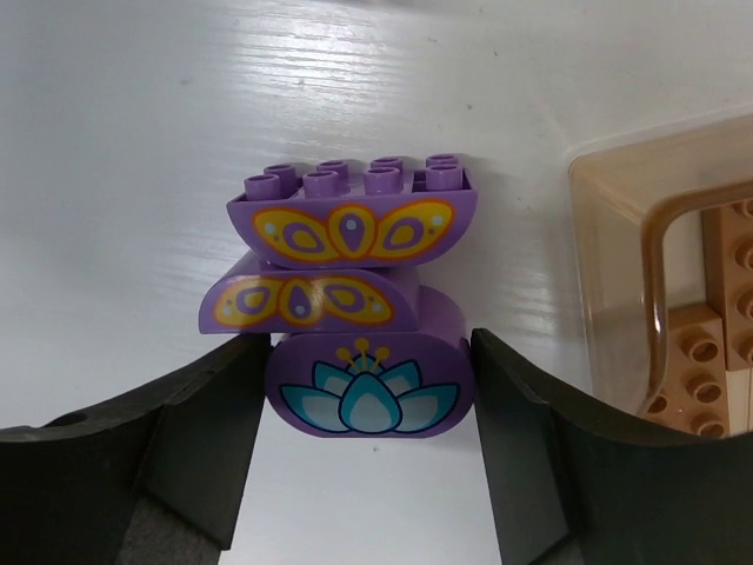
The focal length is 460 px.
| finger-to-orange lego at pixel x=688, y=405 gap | 10.6 centimetres |
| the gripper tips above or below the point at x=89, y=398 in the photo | above |
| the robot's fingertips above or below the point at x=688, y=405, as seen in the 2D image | above |
